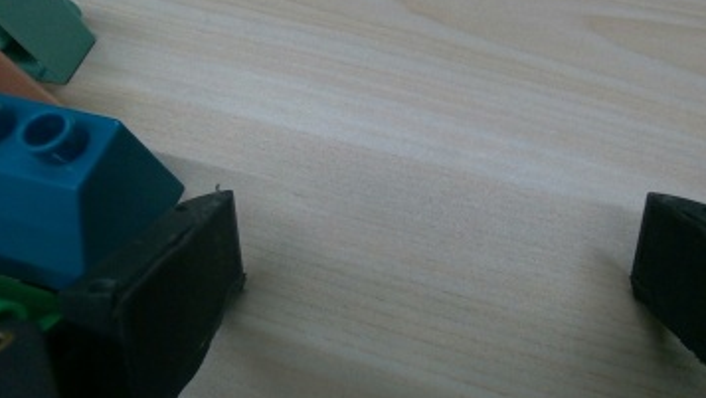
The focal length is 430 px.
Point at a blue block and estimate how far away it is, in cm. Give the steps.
Position in the image: (78, 187)
Edges: (51, 288), (87, 113)
Apparent size = sqrt((87 - 51)^2 + (288 - 113)^2) = 179 px
Real size: about 3.5 cm
Depth = focal length * real size / apparent size = 430 * 3.5 / 179 = 8.4 cm
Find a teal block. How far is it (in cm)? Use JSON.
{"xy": [34, 26], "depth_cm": 11.4}
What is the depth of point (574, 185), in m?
0.110
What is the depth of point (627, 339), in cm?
9.4
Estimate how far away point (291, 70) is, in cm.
12.8
